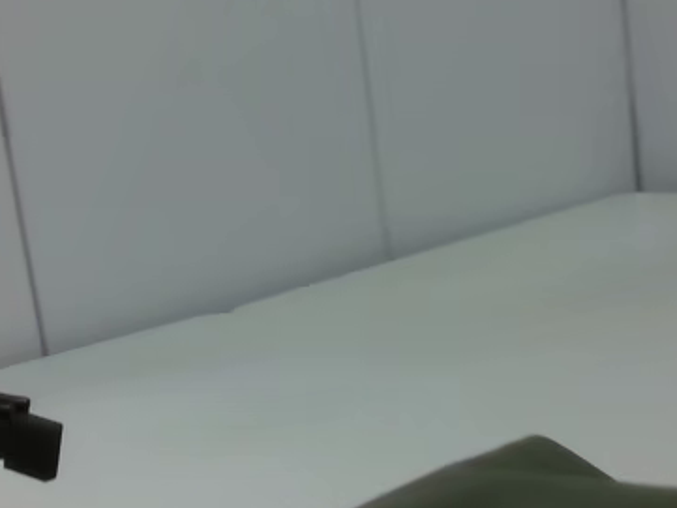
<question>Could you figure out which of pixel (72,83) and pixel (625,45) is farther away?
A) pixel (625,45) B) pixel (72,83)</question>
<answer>A</answer>
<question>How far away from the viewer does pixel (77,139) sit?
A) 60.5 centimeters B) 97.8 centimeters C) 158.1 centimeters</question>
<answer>B</answer>
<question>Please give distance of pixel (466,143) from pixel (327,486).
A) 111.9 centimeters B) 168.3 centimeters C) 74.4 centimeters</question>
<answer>C</answer>
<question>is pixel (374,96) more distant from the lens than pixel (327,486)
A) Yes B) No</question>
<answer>A</answer>
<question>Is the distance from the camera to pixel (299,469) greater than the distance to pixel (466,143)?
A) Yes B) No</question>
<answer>B</answer>
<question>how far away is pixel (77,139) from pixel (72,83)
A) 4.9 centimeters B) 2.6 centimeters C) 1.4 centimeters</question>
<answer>A</answer>
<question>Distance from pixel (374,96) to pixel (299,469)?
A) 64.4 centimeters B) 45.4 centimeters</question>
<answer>A</answer>
